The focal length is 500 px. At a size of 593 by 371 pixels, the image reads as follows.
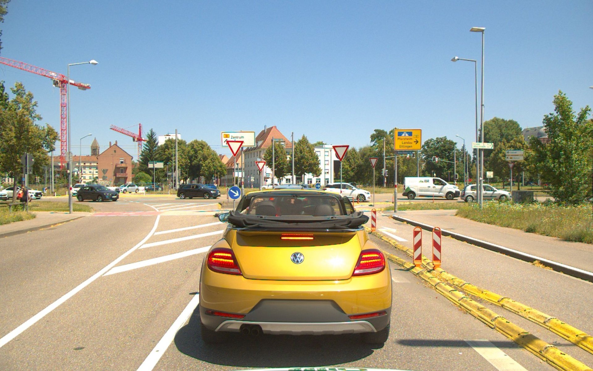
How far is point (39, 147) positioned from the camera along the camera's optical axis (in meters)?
37.0

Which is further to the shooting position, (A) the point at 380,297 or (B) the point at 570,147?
(B) the point at 570,147

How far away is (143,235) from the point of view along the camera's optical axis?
15.9 metres

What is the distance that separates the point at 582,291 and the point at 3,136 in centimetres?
3951

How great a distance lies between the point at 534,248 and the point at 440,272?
13.1 feet

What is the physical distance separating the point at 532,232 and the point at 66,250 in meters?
12.7

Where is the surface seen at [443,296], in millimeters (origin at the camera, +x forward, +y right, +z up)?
(6987, 1994, -1527)

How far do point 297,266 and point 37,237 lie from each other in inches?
584

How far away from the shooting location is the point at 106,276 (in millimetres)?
8579

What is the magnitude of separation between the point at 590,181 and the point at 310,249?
25.7 m

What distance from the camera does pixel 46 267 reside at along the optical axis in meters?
9.74

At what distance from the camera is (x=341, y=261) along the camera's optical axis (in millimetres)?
4252

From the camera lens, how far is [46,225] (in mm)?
20260

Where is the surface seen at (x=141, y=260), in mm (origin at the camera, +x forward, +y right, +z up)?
(10234, -3277, -1527)

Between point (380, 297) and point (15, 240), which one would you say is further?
point (15, 240)

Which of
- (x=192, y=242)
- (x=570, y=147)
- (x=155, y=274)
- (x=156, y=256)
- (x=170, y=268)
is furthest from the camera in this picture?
(x=570, y=147)

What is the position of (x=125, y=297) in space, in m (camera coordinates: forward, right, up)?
(6.83, -2.41, -1.50)

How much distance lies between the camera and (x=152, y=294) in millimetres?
6945

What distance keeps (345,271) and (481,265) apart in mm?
6454

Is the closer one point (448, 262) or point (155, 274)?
point (155, 274)

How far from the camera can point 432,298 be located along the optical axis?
6936 millimetres

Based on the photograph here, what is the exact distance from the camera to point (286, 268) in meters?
4.15

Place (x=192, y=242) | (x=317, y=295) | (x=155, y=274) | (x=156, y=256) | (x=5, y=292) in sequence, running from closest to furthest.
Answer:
(x=317, y=295)
(x=5, y=292)
(x=155, y=274)
(x=156, y=256)
(x=192, y=242)
